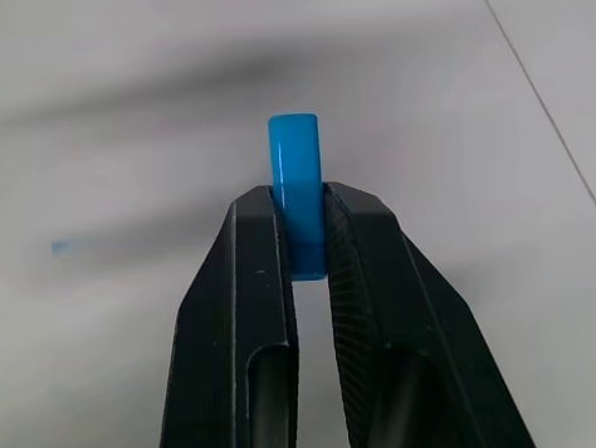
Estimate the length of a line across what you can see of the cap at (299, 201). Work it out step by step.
Actual span ≈ 3.2 cm
Opposite edges: (292, 115), (306, 281)
Span in the image = √((306 − 292)² + (281 − 115)²) = 167 px
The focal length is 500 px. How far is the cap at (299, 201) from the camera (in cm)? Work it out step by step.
Distance from the camera = focal length × actual span ÷ span in the image = 500 × 3.2 ÷ 167 = 9.6 cm
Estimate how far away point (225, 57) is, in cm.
17.1
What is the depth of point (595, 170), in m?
0.195
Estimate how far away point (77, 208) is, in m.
0.141
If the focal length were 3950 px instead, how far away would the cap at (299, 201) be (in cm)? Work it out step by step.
Distance from the camera = focal length × actual span ÷ span in the image = 3950 × 3.2 ÷ 167 = 75.7 cm
